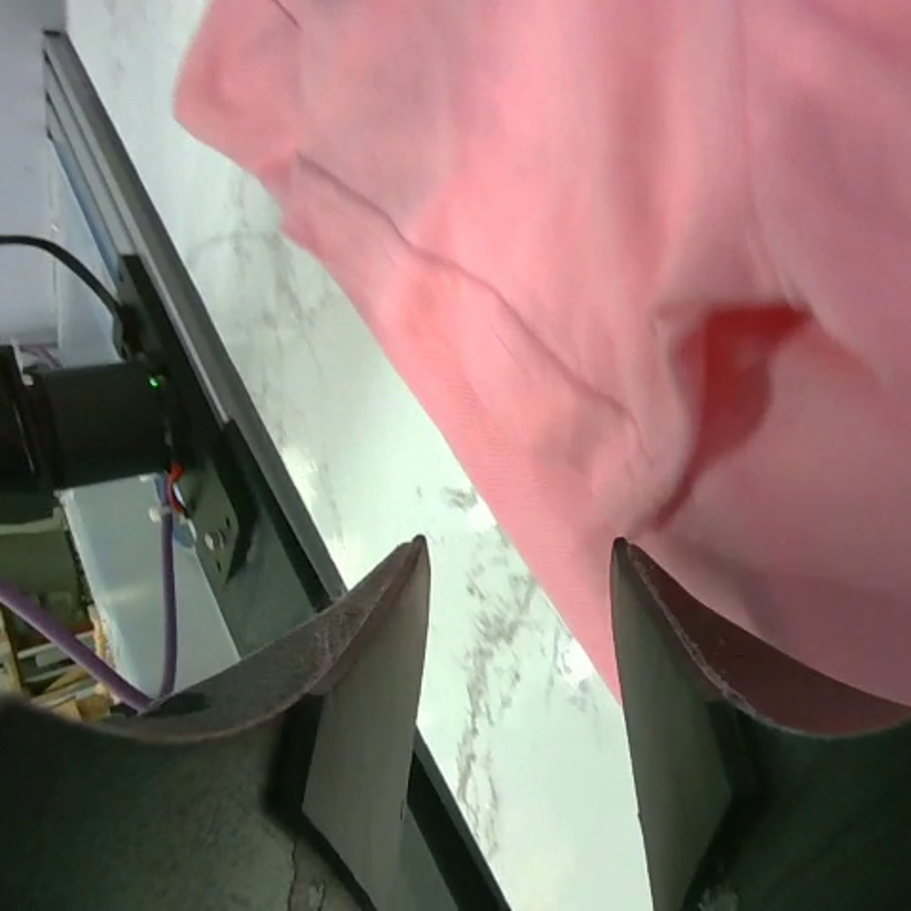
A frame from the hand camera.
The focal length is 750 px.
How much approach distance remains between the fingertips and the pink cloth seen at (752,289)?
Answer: 0.014 meters
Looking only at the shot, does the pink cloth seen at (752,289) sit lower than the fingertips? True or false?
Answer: false
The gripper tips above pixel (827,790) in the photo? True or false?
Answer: true
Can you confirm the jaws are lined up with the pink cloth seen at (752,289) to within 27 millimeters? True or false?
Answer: false
